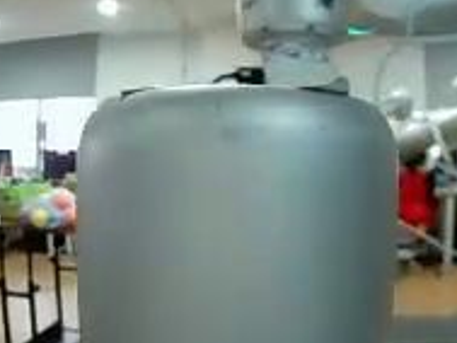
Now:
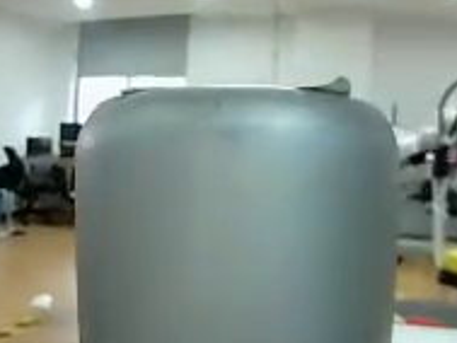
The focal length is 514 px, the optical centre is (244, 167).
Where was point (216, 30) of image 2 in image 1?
[124, 47]
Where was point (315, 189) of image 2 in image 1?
moved
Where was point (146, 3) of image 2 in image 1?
[52, 23]
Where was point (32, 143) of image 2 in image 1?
out of view
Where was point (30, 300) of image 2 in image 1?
out of view
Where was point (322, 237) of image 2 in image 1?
moved
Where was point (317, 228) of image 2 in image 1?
moved
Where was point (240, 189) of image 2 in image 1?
moved
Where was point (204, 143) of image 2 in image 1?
moved
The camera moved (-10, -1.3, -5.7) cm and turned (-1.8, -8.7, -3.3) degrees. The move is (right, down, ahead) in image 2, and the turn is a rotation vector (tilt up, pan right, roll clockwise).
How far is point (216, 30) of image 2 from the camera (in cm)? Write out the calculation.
Same point in image 1: (124, 47)
Lens distortion: too large to triangulate
Depth by eye ~ 534.0 cm
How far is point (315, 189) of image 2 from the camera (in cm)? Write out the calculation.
Same point in image 1: it moved, so can't triangulate
Depth by eye ~ 7.1 cm
